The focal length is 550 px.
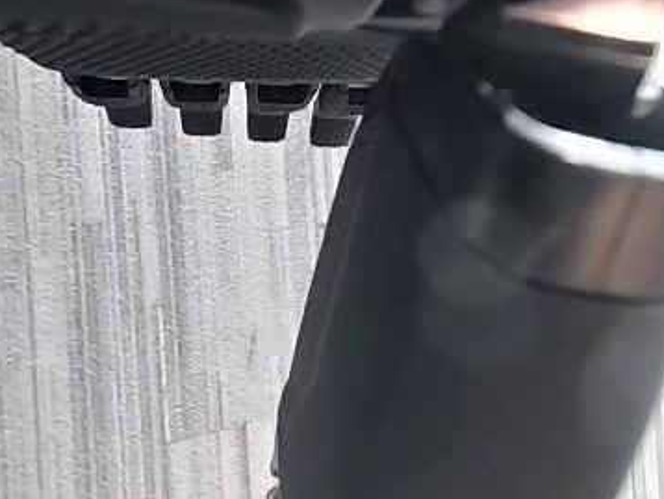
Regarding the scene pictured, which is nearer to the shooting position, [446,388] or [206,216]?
[446,388]

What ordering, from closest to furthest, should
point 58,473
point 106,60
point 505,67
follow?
point 505,67 → point 106,60 → point 58,473

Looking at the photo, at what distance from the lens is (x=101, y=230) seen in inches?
23.29

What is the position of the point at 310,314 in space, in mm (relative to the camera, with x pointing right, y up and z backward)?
(-3, -8, -68)

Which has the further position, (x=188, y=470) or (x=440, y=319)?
(x=188, y=470)

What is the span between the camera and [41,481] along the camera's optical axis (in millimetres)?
572

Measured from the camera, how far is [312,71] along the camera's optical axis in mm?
74

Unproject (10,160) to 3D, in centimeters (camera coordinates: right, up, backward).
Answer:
(-33.5, 9.2, -53.0)

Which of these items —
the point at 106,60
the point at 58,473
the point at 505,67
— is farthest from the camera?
the point at 58,473

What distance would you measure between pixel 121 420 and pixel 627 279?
2.172 ft

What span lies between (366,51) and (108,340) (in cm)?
61.4

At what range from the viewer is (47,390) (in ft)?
1.871

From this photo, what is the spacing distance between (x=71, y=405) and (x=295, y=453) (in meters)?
0.613

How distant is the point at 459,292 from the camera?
0.049m

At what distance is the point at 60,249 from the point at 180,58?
569 mm

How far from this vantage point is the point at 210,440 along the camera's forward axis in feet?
2.257

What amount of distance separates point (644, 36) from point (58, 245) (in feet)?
1.996

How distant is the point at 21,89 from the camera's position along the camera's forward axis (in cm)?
53.1

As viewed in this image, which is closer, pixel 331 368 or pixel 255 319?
pixel 331 368

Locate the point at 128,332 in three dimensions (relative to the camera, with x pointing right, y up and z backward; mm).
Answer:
(-235, -97, -619)

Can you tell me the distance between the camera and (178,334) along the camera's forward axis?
0.655 m

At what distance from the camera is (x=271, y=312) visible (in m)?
0.728

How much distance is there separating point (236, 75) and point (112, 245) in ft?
1.877
